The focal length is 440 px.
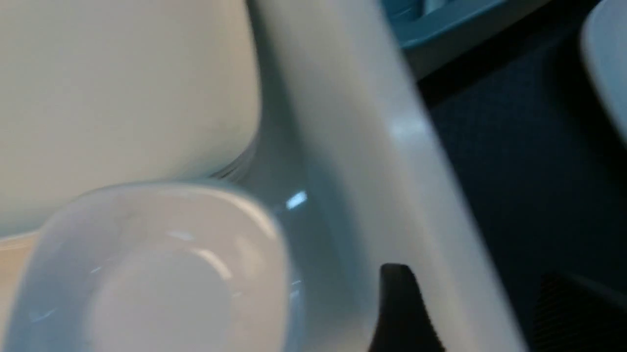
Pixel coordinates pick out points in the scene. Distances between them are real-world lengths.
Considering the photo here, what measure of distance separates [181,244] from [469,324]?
139 millimetres

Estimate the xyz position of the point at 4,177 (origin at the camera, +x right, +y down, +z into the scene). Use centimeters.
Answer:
(-18.4, -0.3, 26.3)

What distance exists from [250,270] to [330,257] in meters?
0.099

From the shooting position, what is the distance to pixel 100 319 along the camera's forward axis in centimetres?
21.5

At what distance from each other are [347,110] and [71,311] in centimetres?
16.1

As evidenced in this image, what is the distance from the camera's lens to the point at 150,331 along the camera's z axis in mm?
215

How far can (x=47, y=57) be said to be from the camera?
0.934ft

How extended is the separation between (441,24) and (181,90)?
16.3 centimetres

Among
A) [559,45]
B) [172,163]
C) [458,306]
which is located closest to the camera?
[458,306]

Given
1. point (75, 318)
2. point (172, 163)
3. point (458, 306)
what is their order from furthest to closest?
point (172, 163)
point (75, 318)
point (458, 306)

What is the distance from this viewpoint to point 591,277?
1.017 feet

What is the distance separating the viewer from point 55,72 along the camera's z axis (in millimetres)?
283

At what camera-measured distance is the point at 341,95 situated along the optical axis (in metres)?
0.203

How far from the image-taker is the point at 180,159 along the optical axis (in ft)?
0.887

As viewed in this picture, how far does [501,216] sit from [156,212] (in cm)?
23.4

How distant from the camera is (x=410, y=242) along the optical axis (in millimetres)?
185

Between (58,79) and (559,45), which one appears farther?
(559,45)

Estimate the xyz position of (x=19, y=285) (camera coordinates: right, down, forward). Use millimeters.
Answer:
(-132, 47, 198)

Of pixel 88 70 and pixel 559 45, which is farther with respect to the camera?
pixel 559 45

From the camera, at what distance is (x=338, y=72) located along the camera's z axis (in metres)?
0.196

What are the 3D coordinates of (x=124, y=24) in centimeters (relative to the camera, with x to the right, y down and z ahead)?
(-12.5, -10.3, 29.2)
